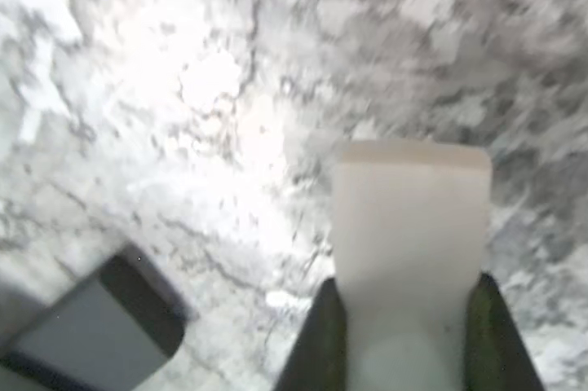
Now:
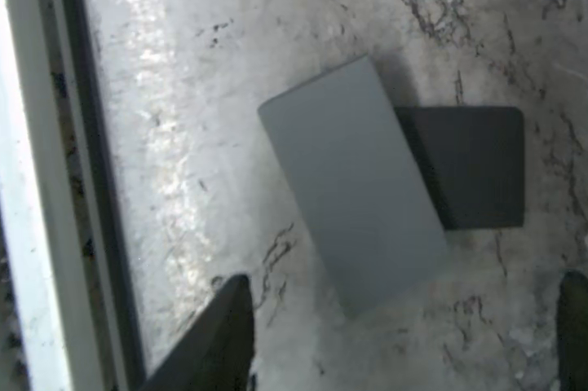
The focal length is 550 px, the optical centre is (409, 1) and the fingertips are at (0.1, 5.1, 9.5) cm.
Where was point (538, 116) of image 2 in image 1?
[148, 238]
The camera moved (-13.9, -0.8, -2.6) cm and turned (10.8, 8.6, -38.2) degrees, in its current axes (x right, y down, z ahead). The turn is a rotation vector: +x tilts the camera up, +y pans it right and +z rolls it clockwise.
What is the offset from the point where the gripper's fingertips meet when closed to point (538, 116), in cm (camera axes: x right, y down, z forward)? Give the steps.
Same point in image 1: (148, 238)
Lens distortion: small
With the camera's turn undone = (148, 238) rotated by (-10.8, -8.6, 38.2) degrees = (-131, 106)
Parallax in x = -131 - 538 = -669 px
Pixels from centre = -131 - 409 = -540 px
Depth = (focal length * move right - pixels from centre * move ahead) / parallax = (550 * (-13.9) - (-540) * (-2.6)) / (-669) = (-7645 - 1404) / (-669) = -9049 / (-669) = 13.5 cm
Right of the camera ≈ 3.2 cm
Down from the camera ≈ 2.6 cm
Offset = (right, down, depth) - fingertips = (3.2, 2.6, 13.5) - (0.1, 5.1, 9.5) = (3.1, -2.5, 4.0) cm
Is that point where the fingertips would close? no
